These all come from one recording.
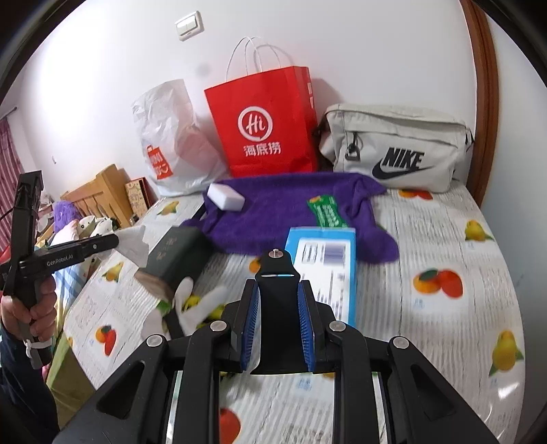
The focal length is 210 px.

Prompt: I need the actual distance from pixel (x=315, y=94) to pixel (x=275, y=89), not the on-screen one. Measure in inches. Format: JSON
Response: {"value_in": 6}

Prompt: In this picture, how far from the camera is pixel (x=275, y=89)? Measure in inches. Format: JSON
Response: {"value_in": 14}

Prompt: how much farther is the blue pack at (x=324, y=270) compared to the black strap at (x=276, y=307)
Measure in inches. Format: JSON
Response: {"value_in": 4}

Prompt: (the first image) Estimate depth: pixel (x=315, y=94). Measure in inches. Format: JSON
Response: {"value_in": 18}

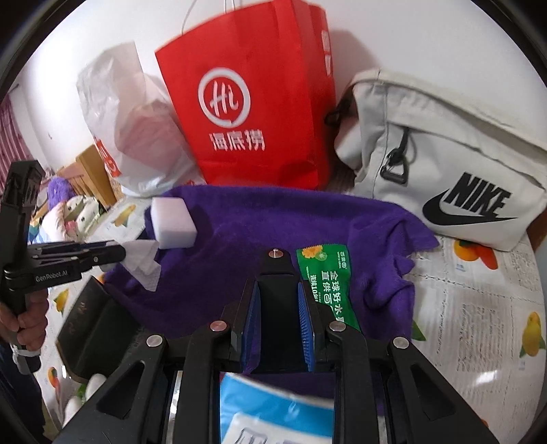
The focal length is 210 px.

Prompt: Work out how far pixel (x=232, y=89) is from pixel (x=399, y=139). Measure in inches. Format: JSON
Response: {"value_in": 8}

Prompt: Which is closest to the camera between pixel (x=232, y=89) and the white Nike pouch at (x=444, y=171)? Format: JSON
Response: {"value": "white Nike pouch at (x=444, y=171)"}

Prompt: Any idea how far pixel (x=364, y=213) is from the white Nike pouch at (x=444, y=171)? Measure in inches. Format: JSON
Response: {"value_in": 4}

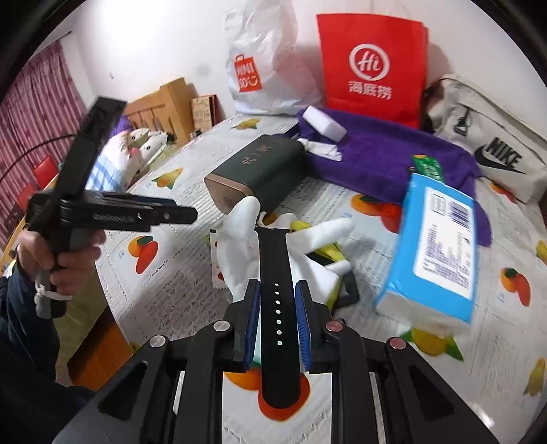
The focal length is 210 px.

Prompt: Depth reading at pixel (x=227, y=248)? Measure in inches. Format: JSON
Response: {"value_in": 6}

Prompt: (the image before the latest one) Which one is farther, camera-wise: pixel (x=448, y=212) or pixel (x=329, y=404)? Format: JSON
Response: {"value": "pixel (x=448, y=212)"}

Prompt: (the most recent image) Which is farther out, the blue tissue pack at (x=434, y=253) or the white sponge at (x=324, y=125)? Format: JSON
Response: {"value": "white sponge"}

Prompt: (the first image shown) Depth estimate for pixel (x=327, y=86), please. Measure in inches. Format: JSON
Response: {"value_in": 17}

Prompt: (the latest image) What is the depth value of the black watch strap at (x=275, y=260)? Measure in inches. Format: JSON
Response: {"value_in": 5}

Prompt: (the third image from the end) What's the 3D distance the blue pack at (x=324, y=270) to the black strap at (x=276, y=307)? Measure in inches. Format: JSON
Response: {"value_in": 5}

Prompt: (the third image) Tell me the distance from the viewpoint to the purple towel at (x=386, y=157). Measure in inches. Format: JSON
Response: {"value_in": 12}

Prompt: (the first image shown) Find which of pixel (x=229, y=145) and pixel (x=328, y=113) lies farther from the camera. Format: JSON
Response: {"value": "pixel (x=229, y=145)"}

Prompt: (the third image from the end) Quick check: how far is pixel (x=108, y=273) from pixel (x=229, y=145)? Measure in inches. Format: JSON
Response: {"value_in": 17}

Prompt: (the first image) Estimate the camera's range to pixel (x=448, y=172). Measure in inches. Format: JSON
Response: {"value_in": 13}

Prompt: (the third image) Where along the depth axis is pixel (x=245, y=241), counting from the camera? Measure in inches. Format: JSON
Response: {"value_in": 6}

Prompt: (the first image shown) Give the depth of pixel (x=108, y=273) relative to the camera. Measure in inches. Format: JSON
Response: {"value_in": 15}

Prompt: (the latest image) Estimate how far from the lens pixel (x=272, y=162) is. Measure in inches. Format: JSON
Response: {"value_in": 10}

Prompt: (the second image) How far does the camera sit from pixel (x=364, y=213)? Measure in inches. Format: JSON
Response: {"value_in": 9}

